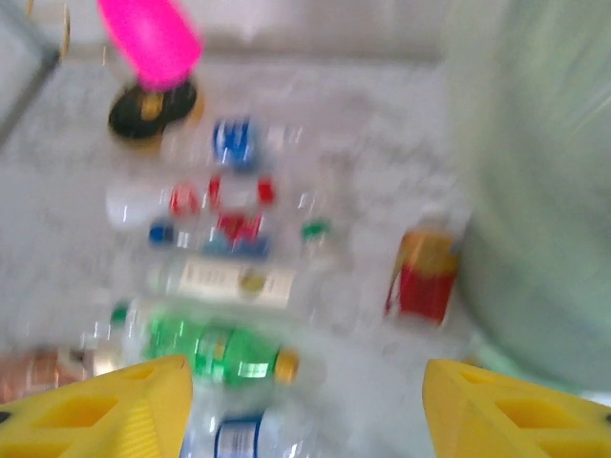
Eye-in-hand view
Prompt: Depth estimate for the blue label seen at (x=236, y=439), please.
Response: That's 327 millimetres.

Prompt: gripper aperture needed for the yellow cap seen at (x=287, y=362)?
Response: Maybe 22 millimetres.

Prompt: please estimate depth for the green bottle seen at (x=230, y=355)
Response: Estimated at 354 millimetres.

